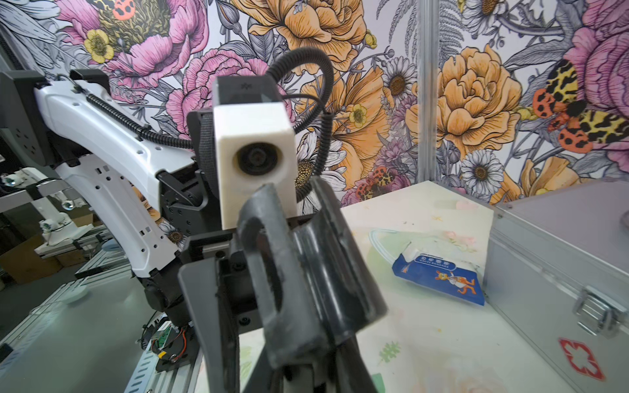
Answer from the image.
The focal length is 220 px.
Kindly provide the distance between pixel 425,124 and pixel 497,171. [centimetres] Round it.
Around 25 centimetres.
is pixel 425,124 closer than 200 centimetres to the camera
Yes.
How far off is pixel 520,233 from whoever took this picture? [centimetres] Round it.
Estimated at 27 centimetres.
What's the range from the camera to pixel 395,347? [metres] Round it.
It's about 0.33 metres away.
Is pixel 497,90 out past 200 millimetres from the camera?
Yes.
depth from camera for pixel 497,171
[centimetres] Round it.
The camera is 55 centimetres from pixel 497,171.
